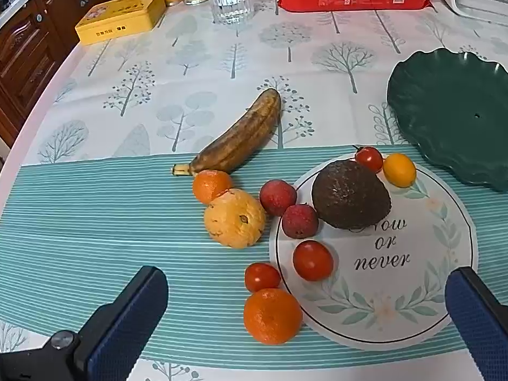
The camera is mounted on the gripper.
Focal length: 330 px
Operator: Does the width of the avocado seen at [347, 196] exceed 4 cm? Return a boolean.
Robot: True
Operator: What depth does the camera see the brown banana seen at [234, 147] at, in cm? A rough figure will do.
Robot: 34 cm
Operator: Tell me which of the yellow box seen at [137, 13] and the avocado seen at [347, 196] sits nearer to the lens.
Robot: The avocado
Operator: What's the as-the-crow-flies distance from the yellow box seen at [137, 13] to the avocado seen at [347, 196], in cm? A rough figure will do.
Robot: 54 cm
